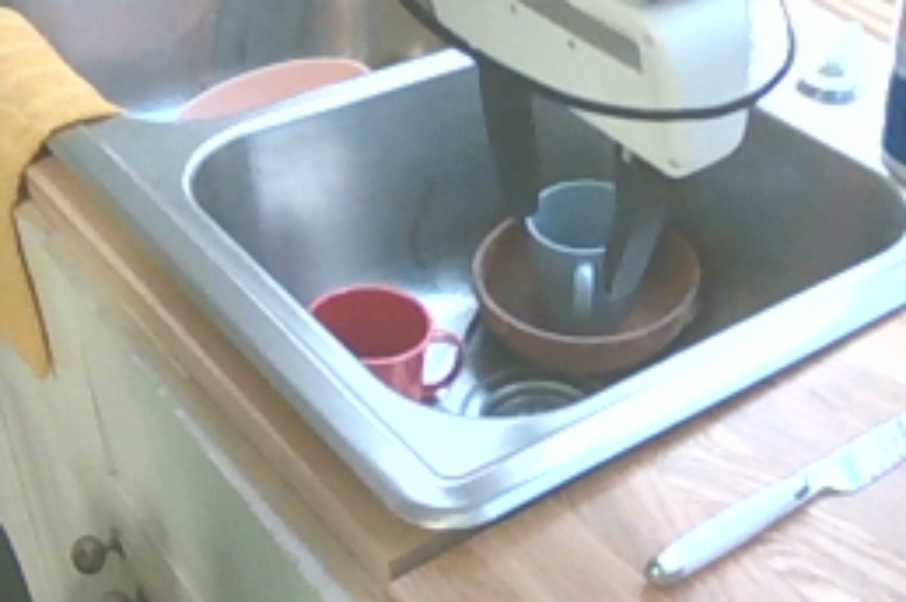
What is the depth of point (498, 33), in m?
0.66
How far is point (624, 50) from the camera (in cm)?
58.4
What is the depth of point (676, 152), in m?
0.57
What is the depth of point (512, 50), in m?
0.66
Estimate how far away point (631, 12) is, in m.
0.55
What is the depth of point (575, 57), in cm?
61.3
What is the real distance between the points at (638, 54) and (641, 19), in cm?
3.0
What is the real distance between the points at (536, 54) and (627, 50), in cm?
6.8
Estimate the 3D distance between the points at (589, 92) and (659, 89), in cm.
5.2
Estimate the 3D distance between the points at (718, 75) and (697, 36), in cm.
2.0
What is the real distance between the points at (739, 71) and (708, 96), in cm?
1.8
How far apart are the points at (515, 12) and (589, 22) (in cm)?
5.4
